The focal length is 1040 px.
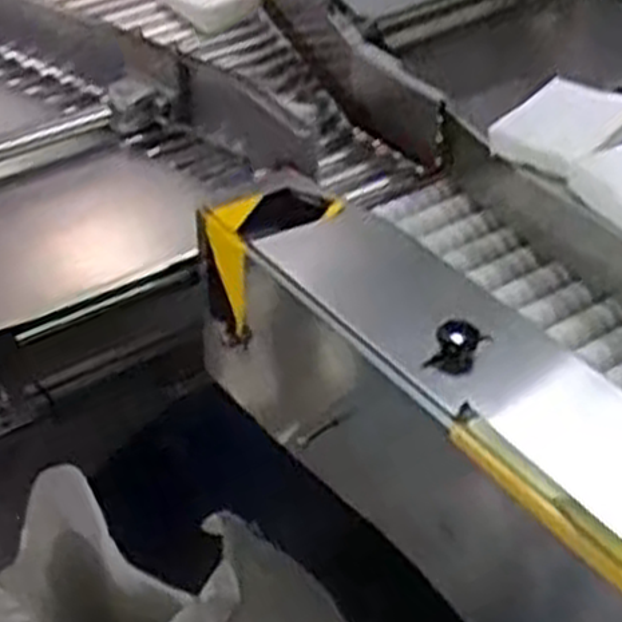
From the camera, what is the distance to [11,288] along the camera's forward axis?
2.727ft

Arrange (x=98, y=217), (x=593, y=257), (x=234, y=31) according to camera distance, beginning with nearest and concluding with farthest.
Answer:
(x=593, y=257) → (x=98, y=217) → (x=234, y=31)

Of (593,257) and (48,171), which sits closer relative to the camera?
(593,257)

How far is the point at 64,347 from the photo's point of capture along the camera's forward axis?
3.753 feet

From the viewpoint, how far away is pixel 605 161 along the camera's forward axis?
0.745 meters

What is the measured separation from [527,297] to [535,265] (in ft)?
0.126

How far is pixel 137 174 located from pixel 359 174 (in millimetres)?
189

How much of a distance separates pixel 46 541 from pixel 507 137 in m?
0.615

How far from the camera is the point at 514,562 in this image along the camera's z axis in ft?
3.303

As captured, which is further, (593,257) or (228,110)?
(228,110)

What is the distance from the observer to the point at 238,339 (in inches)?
30.46

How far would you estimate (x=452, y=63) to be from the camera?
44.02 inches

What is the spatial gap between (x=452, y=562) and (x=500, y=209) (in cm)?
35.5

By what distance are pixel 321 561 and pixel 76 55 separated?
64.4cm

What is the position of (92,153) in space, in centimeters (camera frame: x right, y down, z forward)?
(-18.9, -13.4, 91.0)

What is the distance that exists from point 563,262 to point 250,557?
345 mm

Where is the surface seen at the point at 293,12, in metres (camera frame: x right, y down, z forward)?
(-0.022, -0.305, 1.142)

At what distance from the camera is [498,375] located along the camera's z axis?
735mm

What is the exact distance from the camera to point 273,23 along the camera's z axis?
3.764ft

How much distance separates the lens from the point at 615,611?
102.7 cm

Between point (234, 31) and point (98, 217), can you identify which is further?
point (234, 31)

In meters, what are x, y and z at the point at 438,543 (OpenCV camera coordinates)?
(0.121, 0.222, 0.987)

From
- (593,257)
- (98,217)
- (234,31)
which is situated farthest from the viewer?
(234,31)
